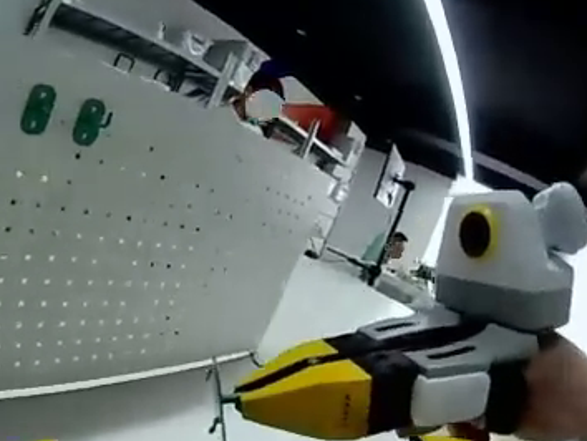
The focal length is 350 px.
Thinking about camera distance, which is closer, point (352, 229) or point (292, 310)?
point (292, 310)

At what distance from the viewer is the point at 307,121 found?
449.7 cm

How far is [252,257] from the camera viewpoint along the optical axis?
54.0 centimetres

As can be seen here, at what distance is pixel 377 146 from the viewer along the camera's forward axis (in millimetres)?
5715

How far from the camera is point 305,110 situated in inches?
175.32

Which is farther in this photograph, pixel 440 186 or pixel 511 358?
pixel 440 186

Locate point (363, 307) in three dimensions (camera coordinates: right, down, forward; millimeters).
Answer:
(311, 365, 1466)

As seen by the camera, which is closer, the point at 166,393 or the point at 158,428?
the point at 158,428

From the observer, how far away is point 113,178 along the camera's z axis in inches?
12.28

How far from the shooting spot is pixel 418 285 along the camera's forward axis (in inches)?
134.26

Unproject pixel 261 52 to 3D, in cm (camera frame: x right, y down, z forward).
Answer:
(-26.0, -171.9, 326.8)

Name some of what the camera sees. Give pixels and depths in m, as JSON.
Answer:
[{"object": "white pegboard", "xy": [35, 264], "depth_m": 0.266}]

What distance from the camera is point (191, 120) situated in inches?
14.33

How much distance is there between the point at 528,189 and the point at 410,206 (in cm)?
202.3

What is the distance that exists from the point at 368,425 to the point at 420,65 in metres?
3.737

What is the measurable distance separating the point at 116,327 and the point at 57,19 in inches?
98.61

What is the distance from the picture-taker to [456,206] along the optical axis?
0.178 metres

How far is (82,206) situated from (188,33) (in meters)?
2.698
